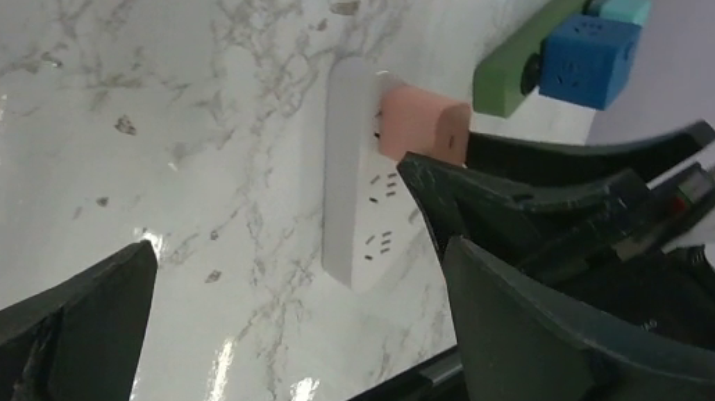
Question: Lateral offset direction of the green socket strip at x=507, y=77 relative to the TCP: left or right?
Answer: I'm going with right.

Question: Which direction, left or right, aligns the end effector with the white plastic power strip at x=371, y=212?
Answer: Confirmed: right.

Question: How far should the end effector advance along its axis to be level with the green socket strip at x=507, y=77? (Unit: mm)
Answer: Looks like 266 millimeters.

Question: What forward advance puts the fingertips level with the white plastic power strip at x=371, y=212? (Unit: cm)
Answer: 11.8 centimeters along the approach axis.

